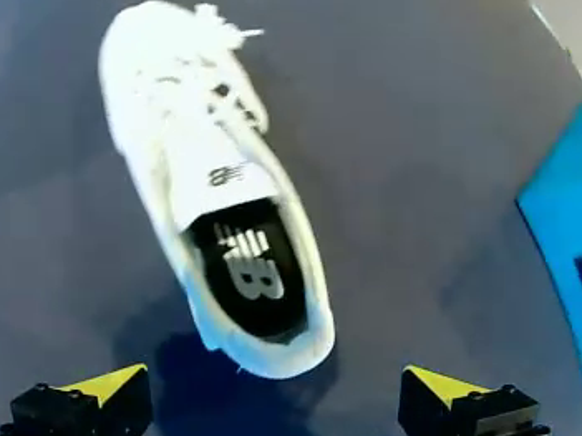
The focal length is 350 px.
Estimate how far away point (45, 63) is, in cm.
24.8
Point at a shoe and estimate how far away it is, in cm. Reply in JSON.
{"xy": [213, 193], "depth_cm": 15.7}
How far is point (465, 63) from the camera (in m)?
0.308
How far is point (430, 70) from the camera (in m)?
0.299
